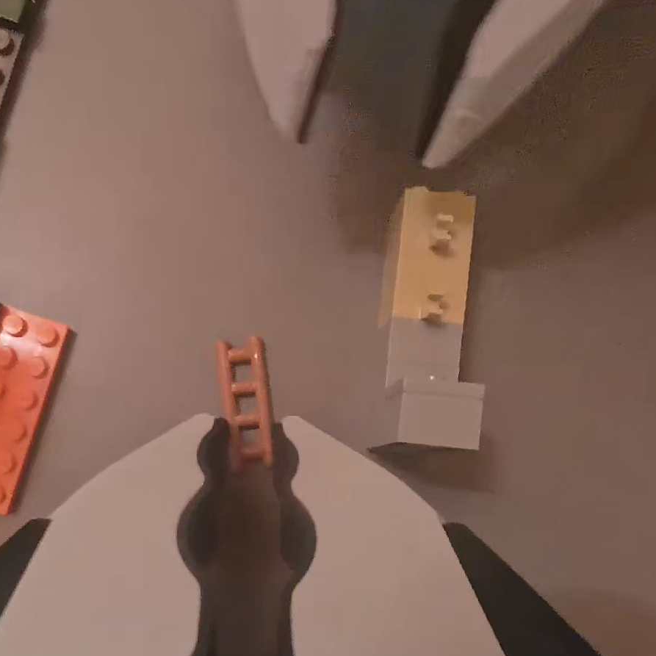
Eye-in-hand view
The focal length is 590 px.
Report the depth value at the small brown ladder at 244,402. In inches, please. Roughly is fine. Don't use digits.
six inches

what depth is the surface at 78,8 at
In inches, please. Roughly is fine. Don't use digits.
six inches

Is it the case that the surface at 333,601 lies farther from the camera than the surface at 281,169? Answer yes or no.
no

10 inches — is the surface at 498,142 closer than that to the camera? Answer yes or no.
yes

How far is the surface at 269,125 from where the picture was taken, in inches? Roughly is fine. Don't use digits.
six inches

